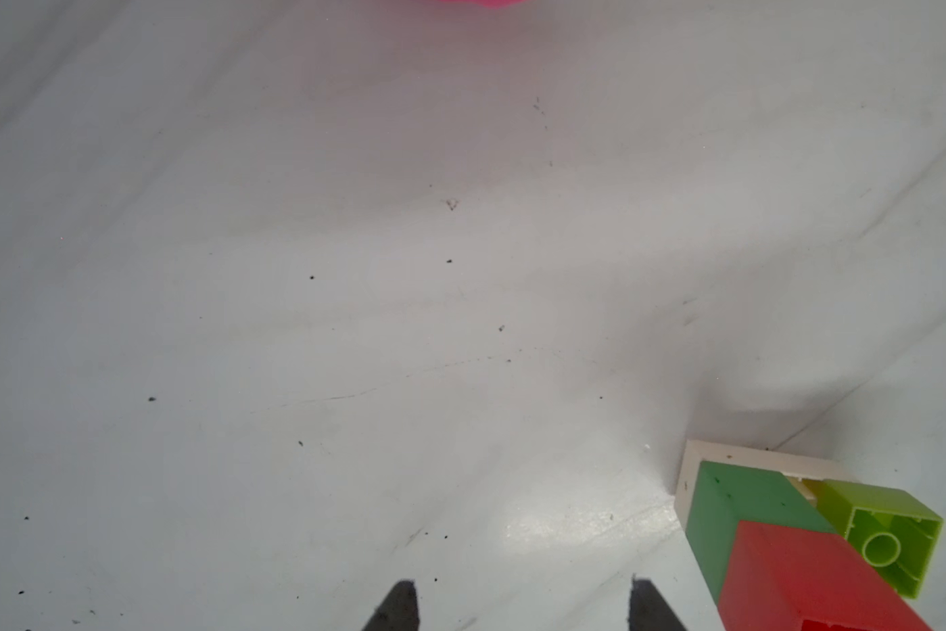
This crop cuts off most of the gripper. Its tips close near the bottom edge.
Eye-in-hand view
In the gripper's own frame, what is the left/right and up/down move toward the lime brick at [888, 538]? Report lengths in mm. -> The gripper should go 130 mm to the right and 41 mm down.
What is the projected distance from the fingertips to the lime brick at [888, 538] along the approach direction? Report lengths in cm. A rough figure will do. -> Around 5 cm forward.
